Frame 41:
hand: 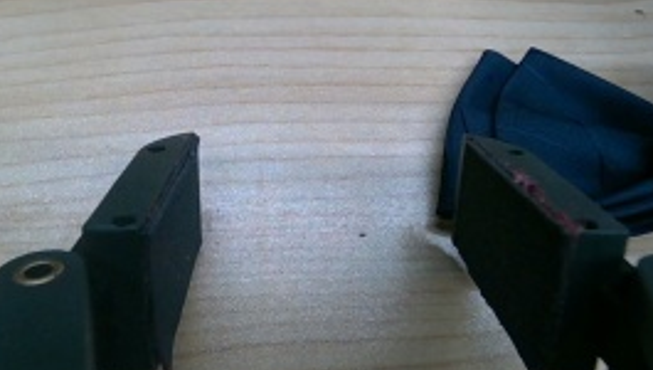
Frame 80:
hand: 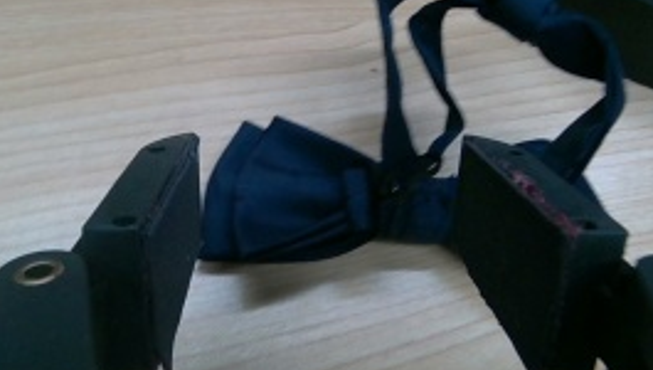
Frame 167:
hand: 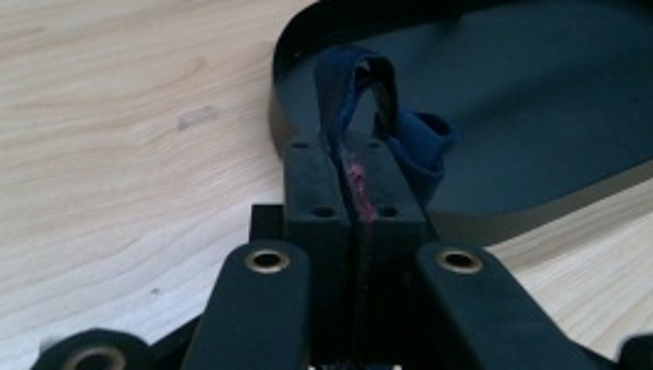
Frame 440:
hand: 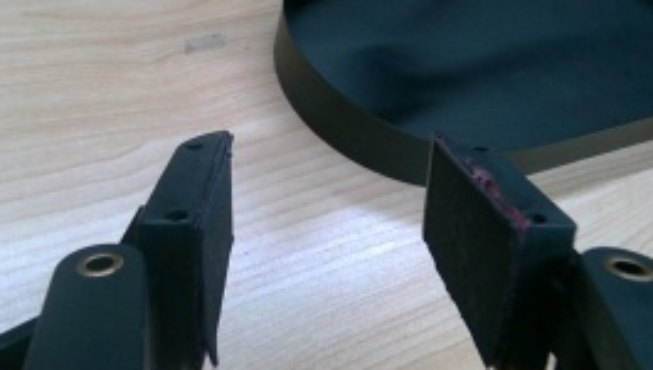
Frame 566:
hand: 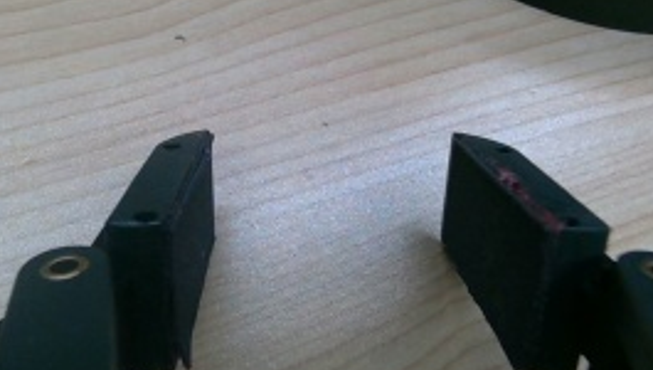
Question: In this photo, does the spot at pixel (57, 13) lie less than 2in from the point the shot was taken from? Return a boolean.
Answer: false

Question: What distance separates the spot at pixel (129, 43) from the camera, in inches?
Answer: 5.1in

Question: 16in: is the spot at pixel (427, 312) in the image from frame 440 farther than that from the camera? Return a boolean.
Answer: false

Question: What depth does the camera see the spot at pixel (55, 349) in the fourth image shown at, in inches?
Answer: 2.1in

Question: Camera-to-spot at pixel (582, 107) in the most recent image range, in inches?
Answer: 5.2in

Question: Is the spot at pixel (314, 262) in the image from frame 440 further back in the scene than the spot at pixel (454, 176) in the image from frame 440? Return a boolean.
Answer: true

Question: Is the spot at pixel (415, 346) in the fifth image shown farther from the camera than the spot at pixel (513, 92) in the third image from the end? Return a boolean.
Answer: false

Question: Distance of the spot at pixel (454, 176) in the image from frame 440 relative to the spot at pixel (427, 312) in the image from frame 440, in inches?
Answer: 5.0in

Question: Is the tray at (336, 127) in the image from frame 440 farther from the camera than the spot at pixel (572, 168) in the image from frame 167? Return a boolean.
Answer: false

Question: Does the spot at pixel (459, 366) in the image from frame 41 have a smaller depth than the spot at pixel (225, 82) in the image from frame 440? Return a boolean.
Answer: true

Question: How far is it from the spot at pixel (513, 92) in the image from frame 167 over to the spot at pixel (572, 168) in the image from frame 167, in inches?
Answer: 2.1in

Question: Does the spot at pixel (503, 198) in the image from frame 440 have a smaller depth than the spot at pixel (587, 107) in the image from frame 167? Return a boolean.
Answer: true

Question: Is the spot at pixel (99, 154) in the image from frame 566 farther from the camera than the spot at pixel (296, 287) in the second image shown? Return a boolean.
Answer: false

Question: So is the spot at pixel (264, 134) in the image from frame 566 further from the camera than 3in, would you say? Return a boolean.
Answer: true

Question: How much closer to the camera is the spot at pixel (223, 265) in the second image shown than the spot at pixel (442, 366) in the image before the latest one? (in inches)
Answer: 2.0in

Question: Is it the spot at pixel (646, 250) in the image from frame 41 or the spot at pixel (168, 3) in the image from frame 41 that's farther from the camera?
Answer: the spot at pixel (168, 3) in the image from frame 41

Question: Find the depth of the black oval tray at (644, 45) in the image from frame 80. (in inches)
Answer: 7.8in

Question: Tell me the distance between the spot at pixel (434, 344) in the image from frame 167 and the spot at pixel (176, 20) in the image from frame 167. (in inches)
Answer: 11.0in

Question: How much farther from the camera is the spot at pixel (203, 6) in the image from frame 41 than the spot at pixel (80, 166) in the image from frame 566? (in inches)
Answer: 1.0in

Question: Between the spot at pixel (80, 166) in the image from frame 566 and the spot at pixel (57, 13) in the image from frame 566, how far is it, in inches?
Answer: 1.9in

